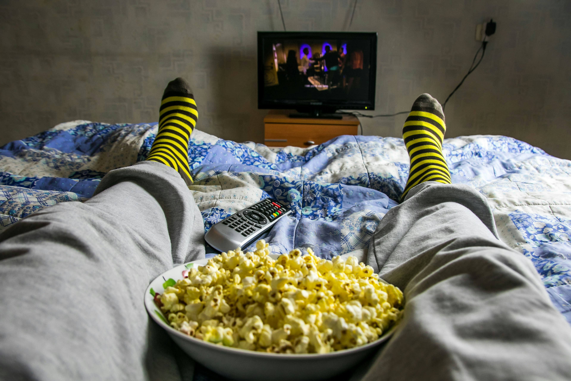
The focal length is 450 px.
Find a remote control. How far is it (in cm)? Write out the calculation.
Pixel: (245, 225)
Edge pixels: (209, 244), (284, 206)
Size in the image = √((284 - 209)² + (244 - 206)²) = 84 px
Physical size ≈ 14.1 cm
Distance = focal length · physical size / size in the image = 450 · 14.1 / 84 = 75.5 cm
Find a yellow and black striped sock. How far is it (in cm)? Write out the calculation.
Pixel: (425, 143)
Edge pixels: (425, 93), (425, 180)
Size in the image = 180 - 93 = 87 px
Physical size ≈ 21.3 cm
Distance = focal length · physical size / size in the image = 450 · 21.3 / 87 = 110.2 cm
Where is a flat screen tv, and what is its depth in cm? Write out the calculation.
Pixel: (317, 71)
Edge pixels: (257, 70), (375, 71)
Size in the image = √((375 - 257)² + (71 - 70)²) = 118 px
Physical size ≈ 50.8 cm
Distance = focal length · physical size / size in the image = 450 · 50.8 / 118 = 193.7 cm
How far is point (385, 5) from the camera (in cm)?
200.1
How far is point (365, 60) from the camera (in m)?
1.90
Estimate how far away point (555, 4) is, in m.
1.96
